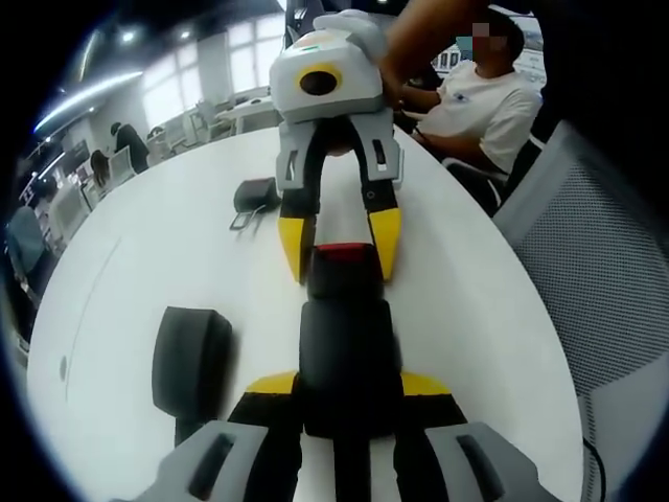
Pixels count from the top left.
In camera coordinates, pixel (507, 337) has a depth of 13.2 cm.
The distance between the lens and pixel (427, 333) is 14.2 cm.
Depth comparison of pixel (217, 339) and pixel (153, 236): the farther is pixel (153, 236).
